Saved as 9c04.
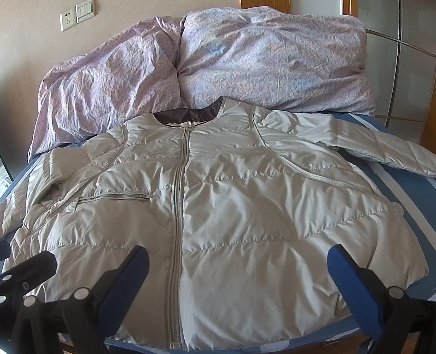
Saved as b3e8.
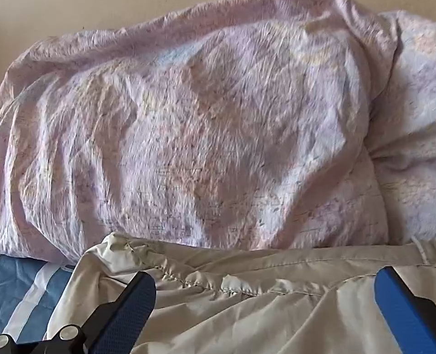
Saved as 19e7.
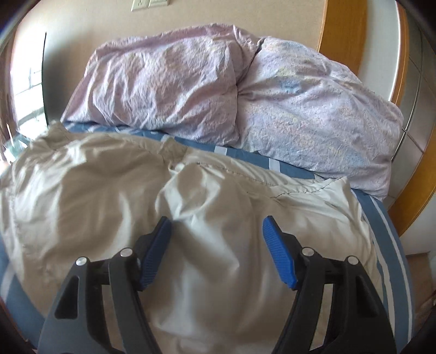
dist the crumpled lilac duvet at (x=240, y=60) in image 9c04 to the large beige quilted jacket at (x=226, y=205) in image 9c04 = 45.7 cm
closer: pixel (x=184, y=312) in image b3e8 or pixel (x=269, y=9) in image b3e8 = Pixel (x=184, y=312) in image b3e8
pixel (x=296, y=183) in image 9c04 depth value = 26.1 cm
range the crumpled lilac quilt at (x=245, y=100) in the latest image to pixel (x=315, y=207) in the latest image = 32.5 cm
